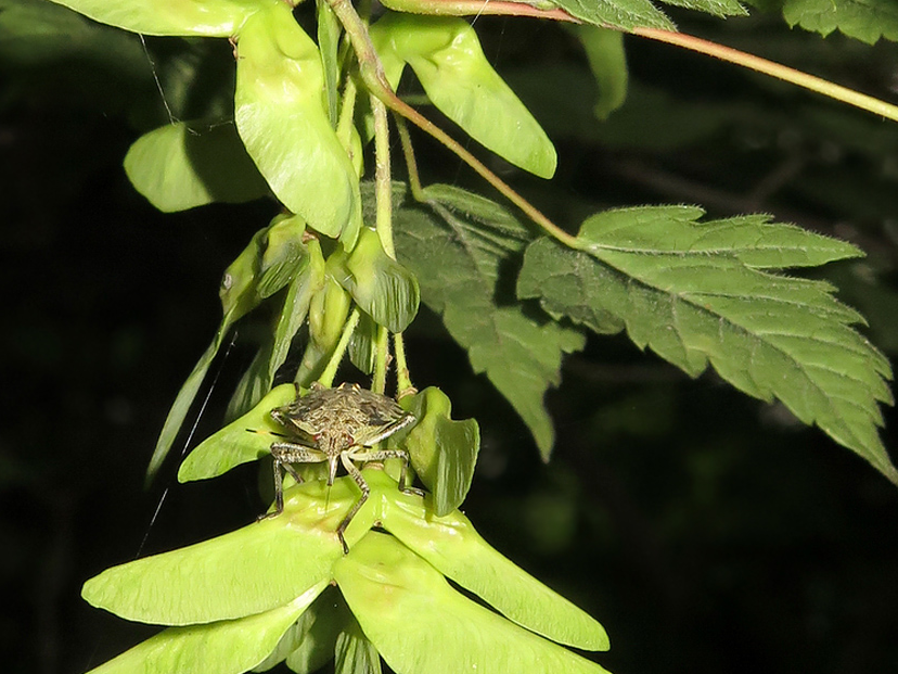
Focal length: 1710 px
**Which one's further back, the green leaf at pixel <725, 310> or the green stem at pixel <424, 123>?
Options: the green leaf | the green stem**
the green leaf

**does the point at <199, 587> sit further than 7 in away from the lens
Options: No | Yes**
No

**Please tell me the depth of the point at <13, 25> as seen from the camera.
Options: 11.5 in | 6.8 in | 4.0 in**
6.8 in

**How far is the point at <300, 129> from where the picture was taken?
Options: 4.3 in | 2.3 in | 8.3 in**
4.3 in

